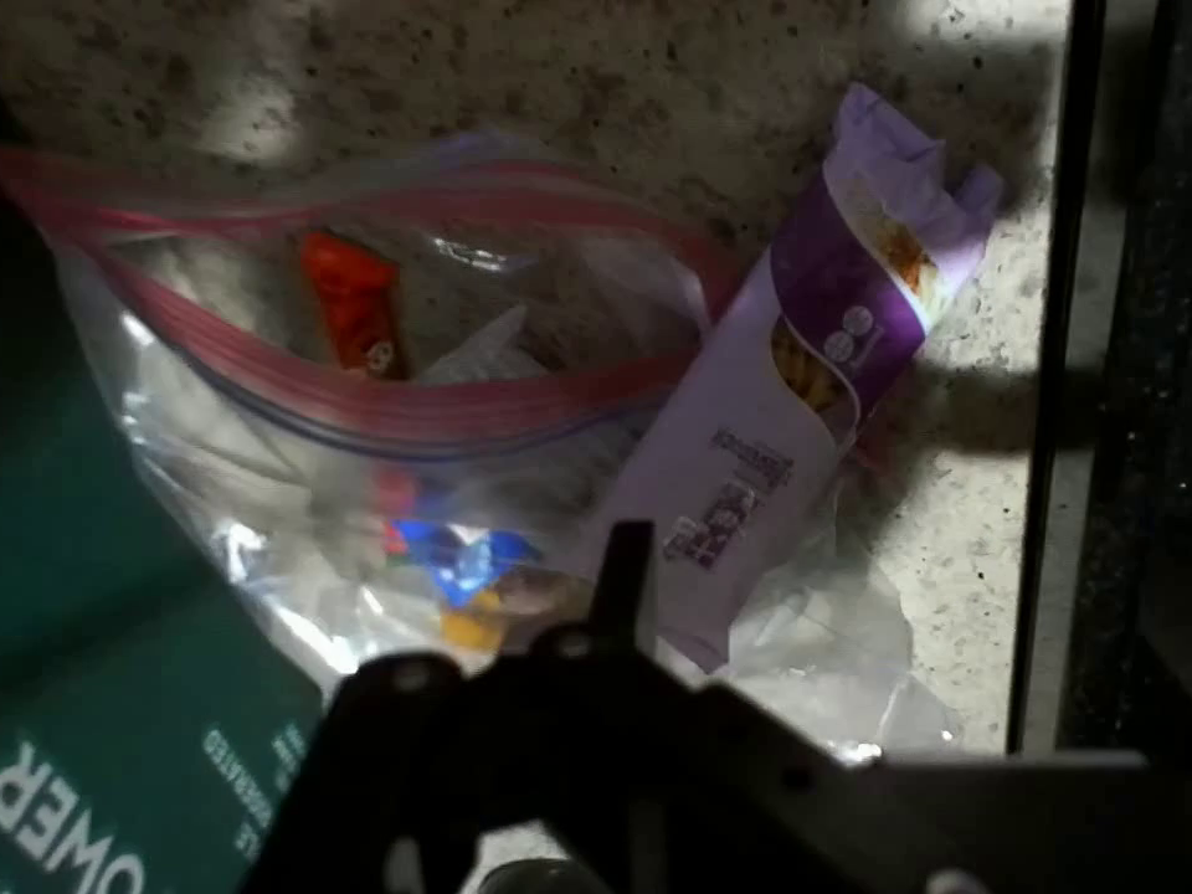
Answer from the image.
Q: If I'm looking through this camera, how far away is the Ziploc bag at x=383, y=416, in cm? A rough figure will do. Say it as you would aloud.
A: twenty-nine centimetres
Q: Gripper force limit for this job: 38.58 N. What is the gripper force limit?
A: 38.58 N
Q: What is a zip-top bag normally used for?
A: It is used to store food or small items and keep them sealed.
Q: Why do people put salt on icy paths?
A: Salt lowers the freezing point of water, so it helps the ice melt.
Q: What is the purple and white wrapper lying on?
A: The clear plastic bag and speckled surface
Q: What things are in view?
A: A clear zip-top bag with small colorful items inside, a purple and white wrapper, a green item with white lettering, a speckled surface and a dark gripper.
